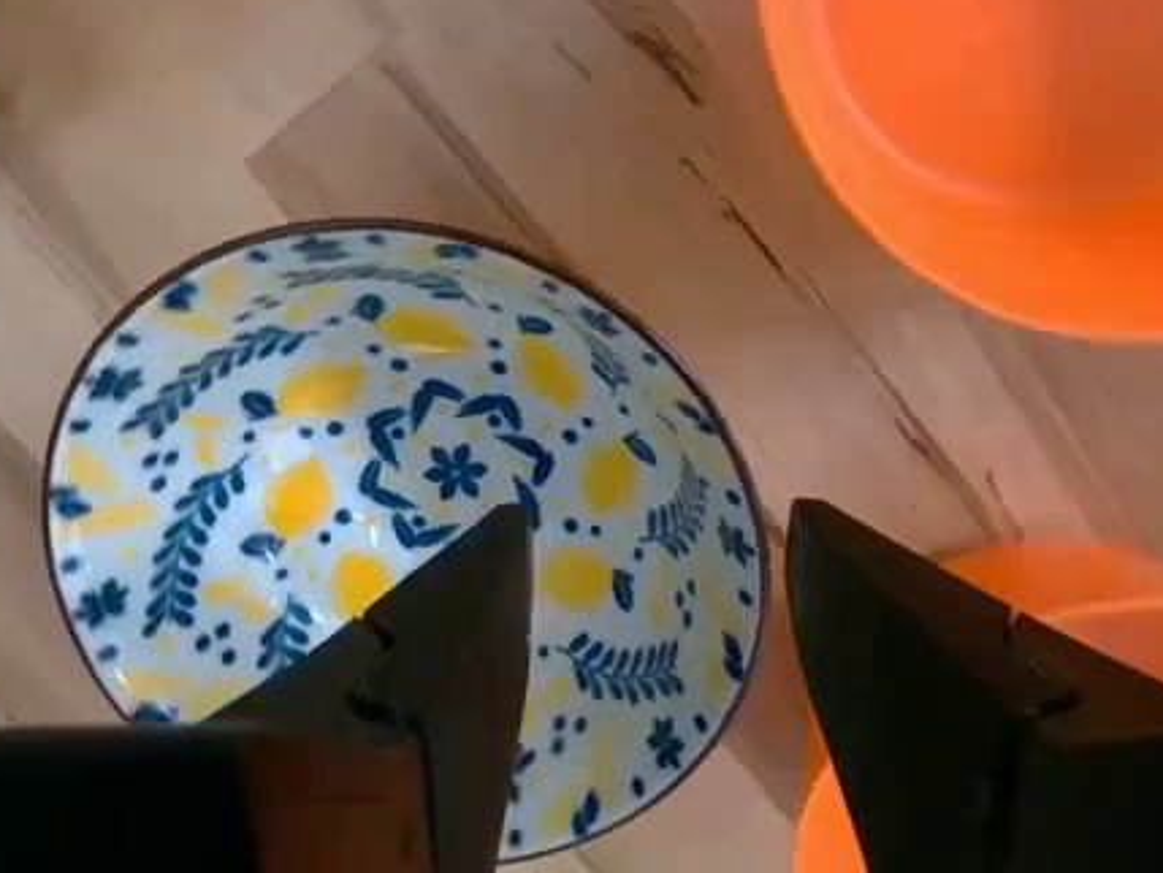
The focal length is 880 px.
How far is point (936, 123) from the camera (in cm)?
16.6
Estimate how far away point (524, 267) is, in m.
0.130
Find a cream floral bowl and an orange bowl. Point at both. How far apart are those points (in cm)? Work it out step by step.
Cream floral bowl: at (361, 383), depth ≈ 18.1 cm
Orange bowl: at (1107, 85), depth ≈ 16.1 cm
Offset across the image ≈ 15.3 cm
Depth offset = 18.1 - 16.1 = 2.0 cm
Total distance = √(offset across the image² + depth offset²) = √(15.3² + 2.0²) = 15.4 cm
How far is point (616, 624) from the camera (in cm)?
18.0
